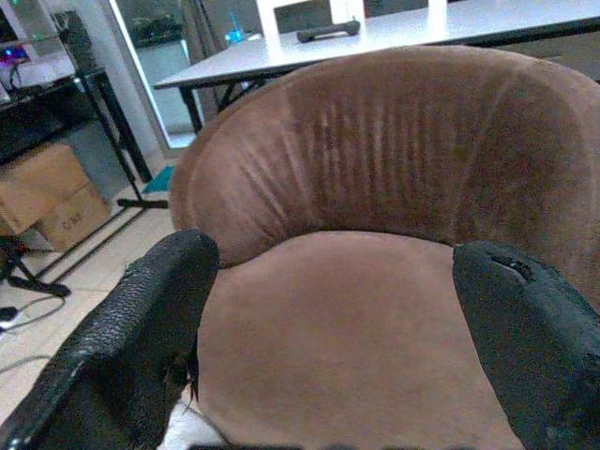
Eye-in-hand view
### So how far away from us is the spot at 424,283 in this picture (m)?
It's roughly 0.672 metres from the lens.

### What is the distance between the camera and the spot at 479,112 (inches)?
Looks like 25.7 inches.

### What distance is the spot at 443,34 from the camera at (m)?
Estimated at 0.888 metres.

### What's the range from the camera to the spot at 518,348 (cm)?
It's 7.3 centimetres away.

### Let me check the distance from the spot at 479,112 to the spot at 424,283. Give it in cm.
About 31.1 centimetres.

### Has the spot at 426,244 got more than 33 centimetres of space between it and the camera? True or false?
true

